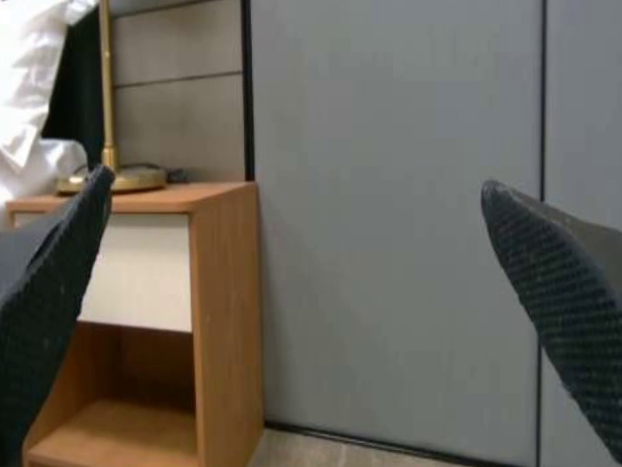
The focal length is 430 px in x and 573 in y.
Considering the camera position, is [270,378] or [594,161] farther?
[270,378]

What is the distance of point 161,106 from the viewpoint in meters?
0.977

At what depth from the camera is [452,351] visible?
884 millimetres

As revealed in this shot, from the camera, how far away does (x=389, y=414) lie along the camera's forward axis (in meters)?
0.932

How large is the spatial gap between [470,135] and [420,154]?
0.092m

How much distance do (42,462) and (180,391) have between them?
311 millimetres

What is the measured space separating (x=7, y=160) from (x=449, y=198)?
836 millimetres

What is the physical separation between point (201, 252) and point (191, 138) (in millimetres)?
357

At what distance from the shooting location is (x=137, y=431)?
0.867m

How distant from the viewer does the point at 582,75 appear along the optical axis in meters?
0.766

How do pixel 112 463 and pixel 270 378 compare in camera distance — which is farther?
pixel 270 378

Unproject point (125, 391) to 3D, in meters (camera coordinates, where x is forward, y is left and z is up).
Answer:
(1.006, 0.444, -0.283)

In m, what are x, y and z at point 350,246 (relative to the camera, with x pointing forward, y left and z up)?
(0.909, -0.080, -0.018)

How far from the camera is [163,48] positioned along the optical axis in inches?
37.61

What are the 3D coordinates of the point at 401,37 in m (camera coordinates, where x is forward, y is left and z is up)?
(0.829, -0.172, 0.282)

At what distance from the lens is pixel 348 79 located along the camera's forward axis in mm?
865

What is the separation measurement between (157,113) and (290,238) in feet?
1.279

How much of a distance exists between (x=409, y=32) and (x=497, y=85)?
173mm

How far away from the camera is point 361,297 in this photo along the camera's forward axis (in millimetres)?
917

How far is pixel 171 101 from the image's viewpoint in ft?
3.174
